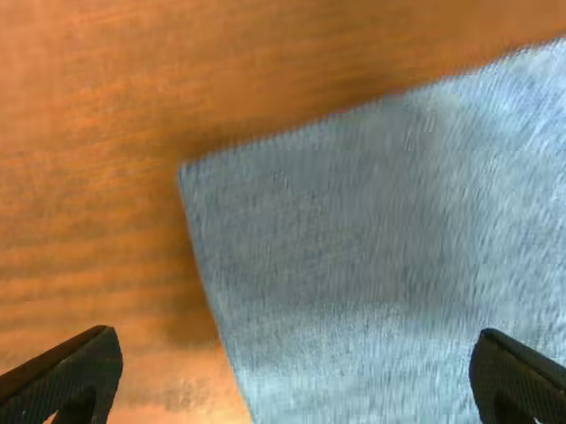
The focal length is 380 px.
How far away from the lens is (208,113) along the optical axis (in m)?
0.157

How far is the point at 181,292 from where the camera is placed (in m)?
0.148

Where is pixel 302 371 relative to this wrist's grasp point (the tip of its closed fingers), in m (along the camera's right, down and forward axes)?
(0.006, 0.026, 0.047)

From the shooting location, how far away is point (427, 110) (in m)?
0.153

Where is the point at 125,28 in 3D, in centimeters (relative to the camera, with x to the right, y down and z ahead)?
(-6.7, -7.8, 16.4)

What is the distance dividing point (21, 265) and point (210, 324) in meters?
0.079

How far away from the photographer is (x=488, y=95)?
0.152m

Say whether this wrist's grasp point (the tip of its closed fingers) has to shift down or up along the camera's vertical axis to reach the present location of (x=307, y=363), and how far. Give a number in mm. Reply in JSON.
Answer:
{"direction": "down", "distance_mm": 23}

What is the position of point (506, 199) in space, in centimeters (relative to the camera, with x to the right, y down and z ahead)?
(8.7, -0.5, 14.6)

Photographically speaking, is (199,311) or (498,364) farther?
(199,311)

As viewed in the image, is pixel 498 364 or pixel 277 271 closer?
pixel 498 364

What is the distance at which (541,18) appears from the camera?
156 mm

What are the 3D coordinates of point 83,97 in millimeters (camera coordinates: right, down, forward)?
(-83, -48, 160)

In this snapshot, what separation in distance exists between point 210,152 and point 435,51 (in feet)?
0.333

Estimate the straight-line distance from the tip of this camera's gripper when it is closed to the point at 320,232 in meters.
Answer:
0.060

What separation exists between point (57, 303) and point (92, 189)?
46 millimetres

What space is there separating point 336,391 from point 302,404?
0.013 metres

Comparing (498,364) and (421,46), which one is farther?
(421,46)

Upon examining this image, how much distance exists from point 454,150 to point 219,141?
9.4 centimetres

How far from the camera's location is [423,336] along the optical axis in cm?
14.1

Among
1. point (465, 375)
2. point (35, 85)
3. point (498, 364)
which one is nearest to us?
point (498, 364)

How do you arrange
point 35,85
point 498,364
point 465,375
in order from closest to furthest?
point 498,364 → point 465,375 → point 35,85

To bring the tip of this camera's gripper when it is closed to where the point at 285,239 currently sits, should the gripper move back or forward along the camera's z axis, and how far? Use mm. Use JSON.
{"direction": "forward", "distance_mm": 53}

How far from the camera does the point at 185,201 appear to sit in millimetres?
152

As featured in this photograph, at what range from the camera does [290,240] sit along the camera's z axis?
148 mm

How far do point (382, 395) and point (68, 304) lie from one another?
12.4 centimetres

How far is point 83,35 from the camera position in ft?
0.538
